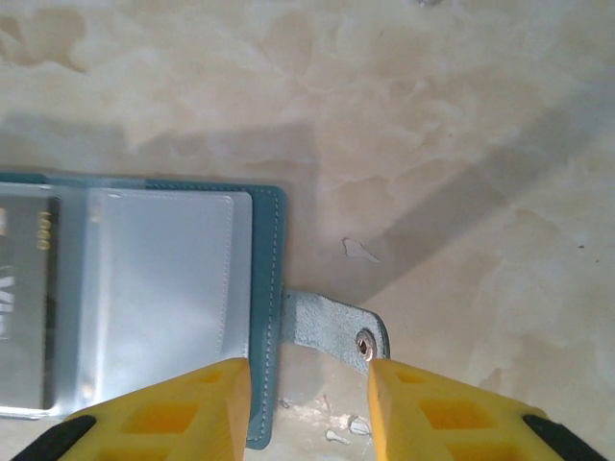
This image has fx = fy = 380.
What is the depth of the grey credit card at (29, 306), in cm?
15.7
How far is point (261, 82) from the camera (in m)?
0.154
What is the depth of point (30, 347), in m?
0.153
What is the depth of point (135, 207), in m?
0.148
